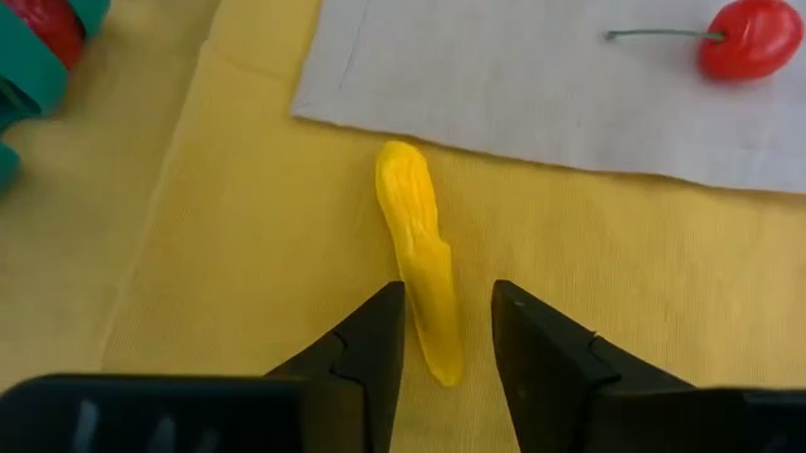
Tell me whether the jaws would still fall short of the teal basket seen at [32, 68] once pushed 3 cm along their axis.
Answer:
nope
Is the slim yellow fruit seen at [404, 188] at a distance of less than 6 cm from the tips of the gripper fingers?
Answer:
yep
sideways offset the teal basket vs gripper
[cm] Reply in plain English.
Answer:
10 cm left, more or less.
